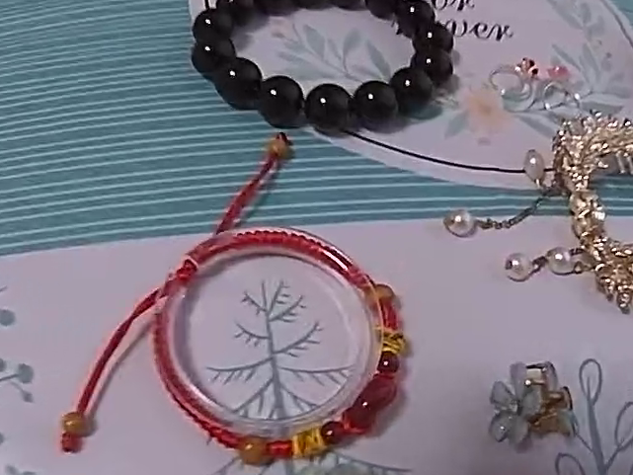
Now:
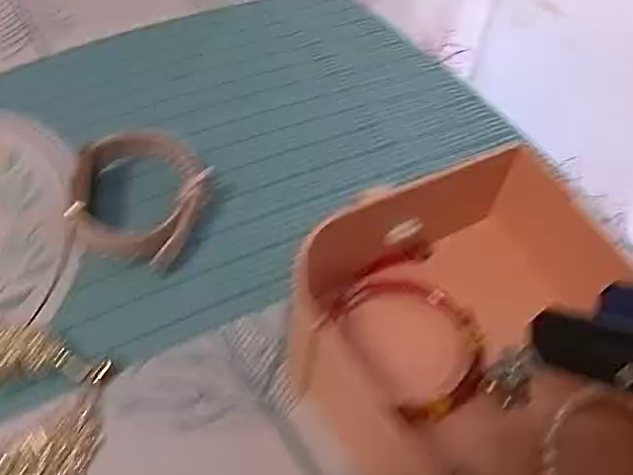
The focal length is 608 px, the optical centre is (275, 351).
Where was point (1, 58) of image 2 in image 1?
out of view
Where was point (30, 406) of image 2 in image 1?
out of view
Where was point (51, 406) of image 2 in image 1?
out of view
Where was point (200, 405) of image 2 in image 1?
out of view
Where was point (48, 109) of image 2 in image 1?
out of view
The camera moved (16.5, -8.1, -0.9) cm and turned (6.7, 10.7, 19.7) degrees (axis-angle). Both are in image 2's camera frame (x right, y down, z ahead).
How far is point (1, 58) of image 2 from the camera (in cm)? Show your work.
Same point in image 1: out of view, so can't triangulate
Estimated depth ≈ 32.8 cm
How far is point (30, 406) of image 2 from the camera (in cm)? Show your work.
Same point in image 1: out of view, so can't triangulate
Estimated depth ≈ 21.5 cm
